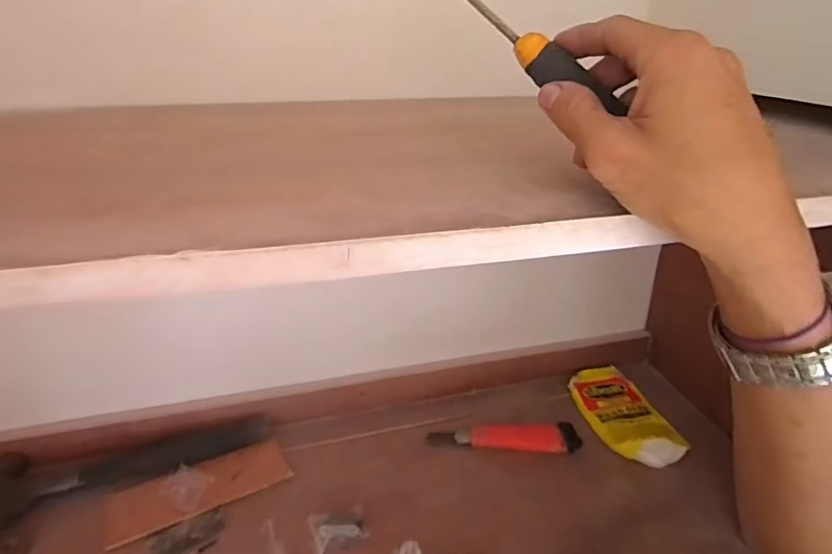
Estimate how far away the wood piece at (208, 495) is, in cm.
55.5
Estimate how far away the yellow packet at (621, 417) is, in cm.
68.1
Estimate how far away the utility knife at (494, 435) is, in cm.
62.9
